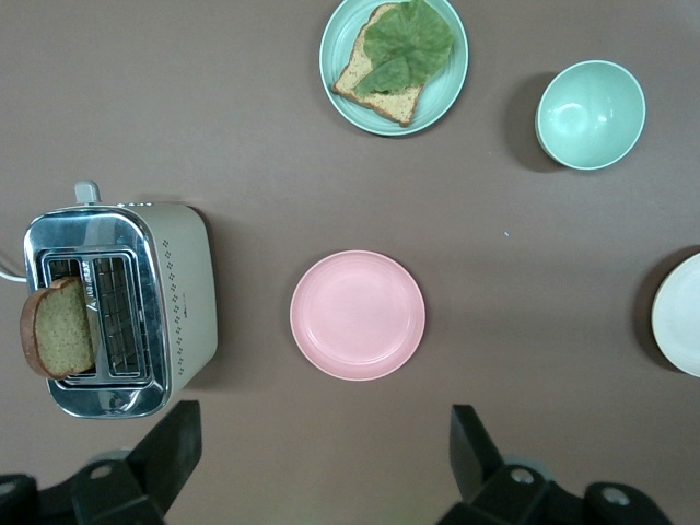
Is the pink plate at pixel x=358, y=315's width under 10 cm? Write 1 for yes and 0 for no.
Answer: 0
